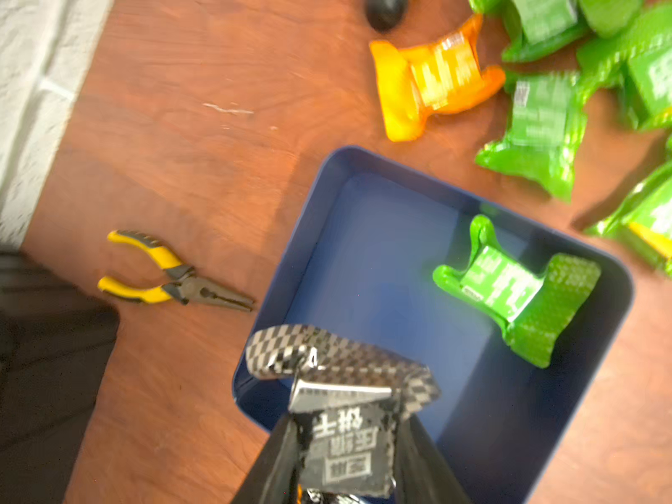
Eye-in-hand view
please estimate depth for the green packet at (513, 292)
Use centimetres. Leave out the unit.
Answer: 18.5
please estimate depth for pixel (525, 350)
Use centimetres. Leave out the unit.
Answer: 18.2
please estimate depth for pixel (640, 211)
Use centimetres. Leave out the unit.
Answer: 17.2
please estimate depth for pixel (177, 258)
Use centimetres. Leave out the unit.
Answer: 29.3
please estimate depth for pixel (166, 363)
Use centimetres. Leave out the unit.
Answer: 29.6
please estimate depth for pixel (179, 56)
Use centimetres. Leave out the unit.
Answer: 30.5
